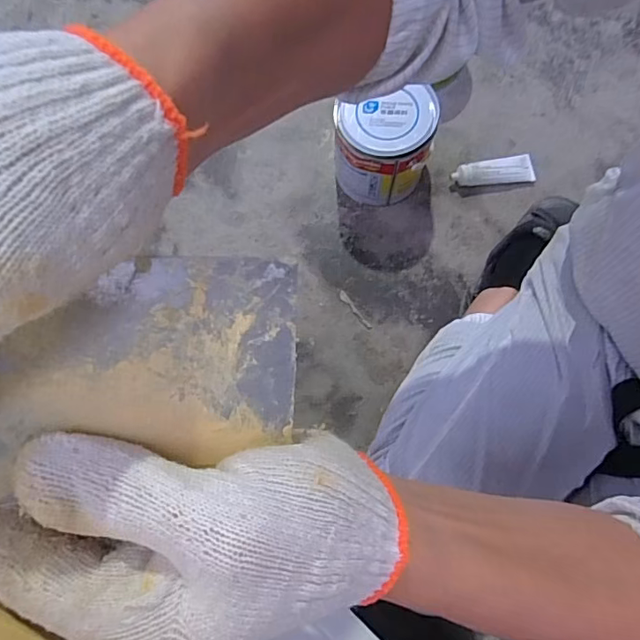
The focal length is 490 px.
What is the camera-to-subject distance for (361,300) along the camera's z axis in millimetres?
848

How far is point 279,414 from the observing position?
0.182 meters

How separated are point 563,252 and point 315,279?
1.359 ft

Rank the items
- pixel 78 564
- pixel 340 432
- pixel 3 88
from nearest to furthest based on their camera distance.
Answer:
pixel 3 88
pixel 78 564
pixel 340 432

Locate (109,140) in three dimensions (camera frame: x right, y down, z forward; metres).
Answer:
(-0.051, -0.044, 0.120)

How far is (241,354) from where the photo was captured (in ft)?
0.561

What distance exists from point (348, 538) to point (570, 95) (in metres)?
1.010

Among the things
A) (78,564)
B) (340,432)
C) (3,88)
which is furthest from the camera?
(340,432)

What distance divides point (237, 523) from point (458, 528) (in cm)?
11.6

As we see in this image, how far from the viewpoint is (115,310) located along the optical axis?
0.152 metres

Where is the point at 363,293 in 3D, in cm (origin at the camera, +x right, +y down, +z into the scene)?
(7.5, -4.5, 85.1)

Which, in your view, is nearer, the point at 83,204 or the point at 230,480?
the point at 83,204

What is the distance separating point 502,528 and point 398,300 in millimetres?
629

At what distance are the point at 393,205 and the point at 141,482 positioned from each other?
79.8 centimetres

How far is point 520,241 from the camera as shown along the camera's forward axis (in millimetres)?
670

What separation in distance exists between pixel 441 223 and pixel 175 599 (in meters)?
0.813

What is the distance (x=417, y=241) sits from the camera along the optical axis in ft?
2.860

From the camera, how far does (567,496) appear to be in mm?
534

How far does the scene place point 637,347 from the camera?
1.390 ft

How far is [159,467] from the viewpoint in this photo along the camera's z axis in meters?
0.149

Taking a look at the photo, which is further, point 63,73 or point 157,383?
point 157,383

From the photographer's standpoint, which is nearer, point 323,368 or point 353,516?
point 353,516

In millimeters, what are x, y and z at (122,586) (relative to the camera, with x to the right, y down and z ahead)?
(-59, 79, 146)
